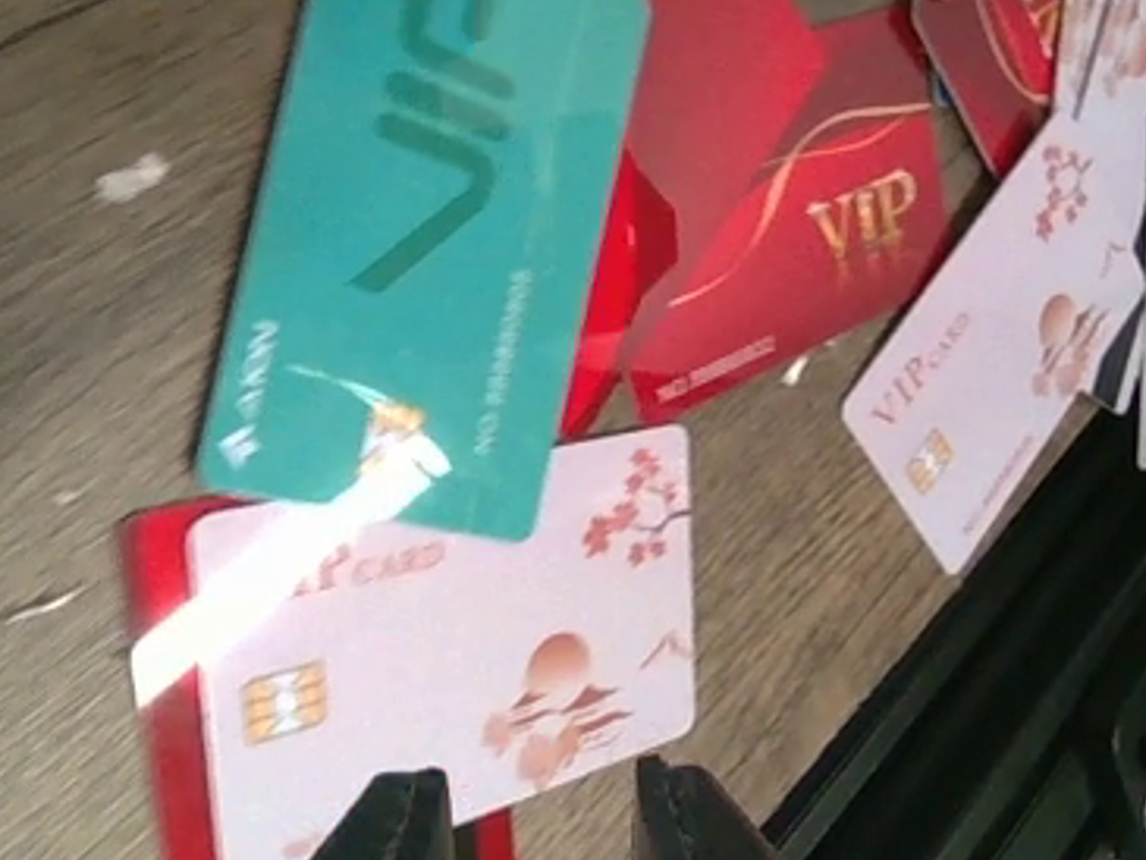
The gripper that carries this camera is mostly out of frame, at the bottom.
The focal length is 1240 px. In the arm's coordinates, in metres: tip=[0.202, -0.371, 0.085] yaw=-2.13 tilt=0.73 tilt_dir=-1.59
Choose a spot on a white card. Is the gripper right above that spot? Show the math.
White card: pixel (519, 666)
Spot straight below the gripper: (183, 631)
Error right in the image ≈ 0.053 m
Error up in the image ≈ -0.014 m
Image right, in the arm's axes = (cos(yaw), sin(yaw)) = (cos(-2.13), sin(-2.13)) = (-0.531, -0.848)
Image up, in the arm's axes = (-sin(yaw), cos(yaw)) = (0.848, -0.531)
Move = error right × image right + error up × image up = 0.053 × (-0.531, -0.848) + (-0.014) × (0.848, -0.531) = (-0.040, -0.038) m
Target = tip + move = (0.202, -0.371) + (-0.040, -0.038) = (0.162, -0.409) m
Length of the move = √((-0.040)² + (-0.038)²) = 0.055 m
Lined up (within 0.02 m)? 0.055 ≥ 0.02, so no
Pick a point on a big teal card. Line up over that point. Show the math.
Big teal card: pixel (431, 218)
Spot straight below the gripper: (183, 631)
Error right in the image ≈ 0.037 m
Error up in the image ≈ 0.052 m
Image right, in the arm's axes = (cos(yaw), sin(yaw)) = (cos(-2.13), sin(-2.13)) = (-0.531, -0.848)
Image up, in the arm's axes = (-sin(yaw), cos(yaw)) = (0.848, -0.531)
Move = error right × image right + error up × image up = 0.037 × (-0.531, -0.848) + 0.052 × (0.848, -0.531) = (0.024, -0.059) m
Target = tip + move = (0.202, -0.371) + (0.024, -0.059) = (0.226, -0.430) m
Length of the move = √(0.024² + (-0.059)²) = 0.064 m
Already lined up (within 0.02 m)? 0.064 ≥ 0.02, so no
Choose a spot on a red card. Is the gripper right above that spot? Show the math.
Red card: pixel (833, 233)
Spot straight below the gripper: (183, 631)
Error right in the image ≈ 0.122 m
Error up in the image ≈ 0.052 m
Image right, in the arm's axes = (cos(yaw), sin(yaw)) = (cos(-2.13), sin(-2.13)) = (-0.531, -0.848)
Image up, in the arm's axes = (-sin(yaw), cos(yaw)) = (0.848, -0.531)
Move = error right × image right + error up × image up = 0.122 × (-0.531, -0.848) + 0.052 × (0.848, -0.531) = (-0.021, -0.131) m
Target = tip + move = (0.202, -0.371) + (-0.021, -0.131) = (0.181, -0.502) m
Length of the move = √((-0.021)² + (-0.131)²) = 0.133 m
Lined up (within 0.02 m)? 0.133 ≥ 0.02, so no
